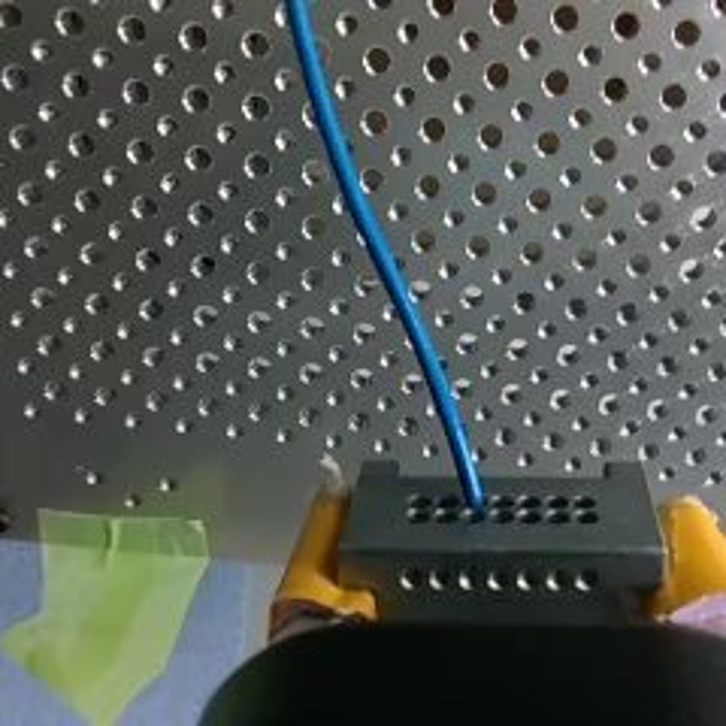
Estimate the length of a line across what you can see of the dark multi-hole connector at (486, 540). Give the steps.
Physical size ~ 4.2 cm
Opposite edges: (340, 539), (661, 543)
Size in pixels = sqrt((661 - 340)**2 + (543 - 539)**2) = 321 px
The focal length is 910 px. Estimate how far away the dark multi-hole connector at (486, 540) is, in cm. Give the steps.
Depth = focal length * physical size / size in pixels = 910 * 4.2 / 321 = 11.9 cm
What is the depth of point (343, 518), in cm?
13.1
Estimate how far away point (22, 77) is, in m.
0.31
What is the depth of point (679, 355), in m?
0.36
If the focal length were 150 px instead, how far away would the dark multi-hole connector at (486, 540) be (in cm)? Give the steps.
Depth = focal length * physical size / size in pixels = 150 * 4.2 / 321 = 2.0 cm
